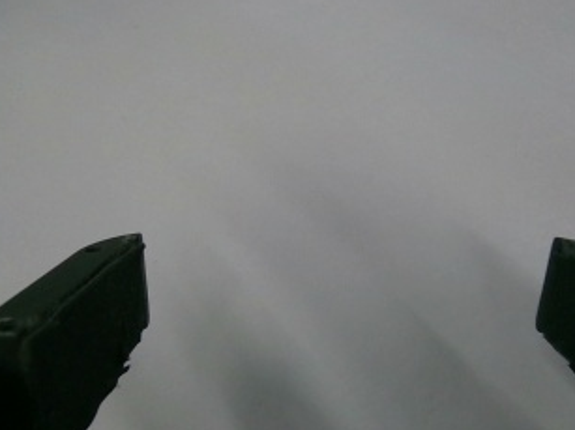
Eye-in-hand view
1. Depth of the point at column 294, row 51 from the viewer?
around 19.6 cm
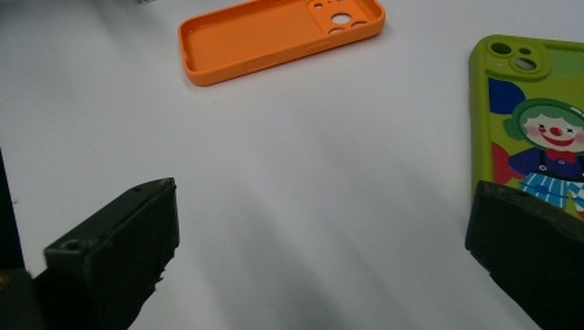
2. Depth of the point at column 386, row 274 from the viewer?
around 13.3 cm
